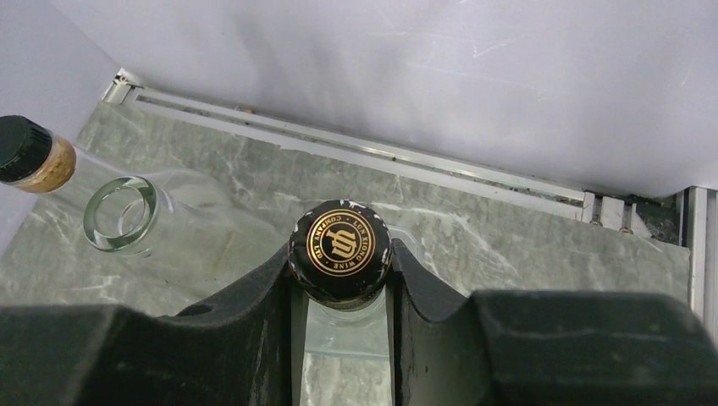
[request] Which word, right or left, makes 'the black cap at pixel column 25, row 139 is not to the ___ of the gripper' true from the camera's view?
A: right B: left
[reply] A
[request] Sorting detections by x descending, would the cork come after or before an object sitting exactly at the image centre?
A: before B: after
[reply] B
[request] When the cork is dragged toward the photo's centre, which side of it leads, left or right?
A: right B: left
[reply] A
